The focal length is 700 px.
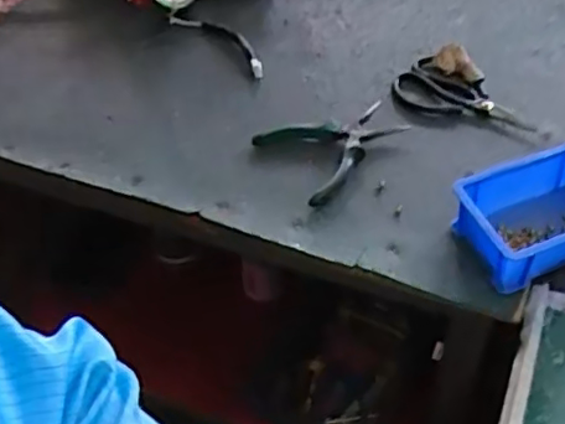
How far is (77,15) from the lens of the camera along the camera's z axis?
93.4cm

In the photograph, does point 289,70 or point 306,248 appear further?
point 289,70

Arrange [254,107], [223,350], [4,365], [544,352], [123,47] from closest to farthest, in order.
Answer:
[4,365] < [544,352] < [254,107] < [123,47] < [223,350]

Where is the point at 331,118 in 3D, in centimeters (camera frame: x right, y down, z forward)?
(5.2, -9.8, 74.1)

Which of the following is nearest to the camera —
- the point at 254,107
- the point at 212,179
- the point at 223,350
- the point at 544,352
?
the point at 544,352

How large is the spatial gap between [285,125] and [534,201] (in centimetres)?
26.5

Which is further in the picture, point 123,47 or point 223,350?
point 223,350

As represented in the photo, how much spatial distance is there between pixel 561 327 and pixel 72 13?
713mm

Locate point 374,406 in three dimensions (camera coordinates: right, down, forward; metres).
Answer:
(0.140, 0.293, 1.047)

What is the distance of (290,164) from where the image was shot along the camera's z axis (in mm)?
726

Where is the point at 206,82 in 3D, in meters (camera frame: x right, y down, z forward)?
(-0.087, -0.149, 0.819)

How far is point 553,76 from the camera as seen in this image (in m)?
0.809

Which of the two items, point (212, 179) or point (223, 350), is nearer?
point (212, 179)

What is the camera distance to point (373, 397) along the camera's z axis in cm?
105.0

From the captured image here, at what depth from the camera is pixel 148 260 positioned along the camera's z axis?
1.286 m

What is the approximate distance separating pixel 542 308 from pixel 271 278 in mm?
649

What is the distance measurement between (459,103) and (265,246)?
282mm

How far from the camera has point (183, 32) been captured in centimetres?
89.7

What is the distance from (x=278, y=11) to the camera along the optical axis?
93.4cm

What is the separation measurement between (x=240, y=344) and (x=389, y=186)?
1.922ft

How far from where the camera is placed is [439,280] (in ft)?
2.013

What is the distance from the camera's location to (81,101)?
80.5 centimetres

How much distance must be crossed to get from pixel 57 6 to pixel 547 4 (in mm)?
641
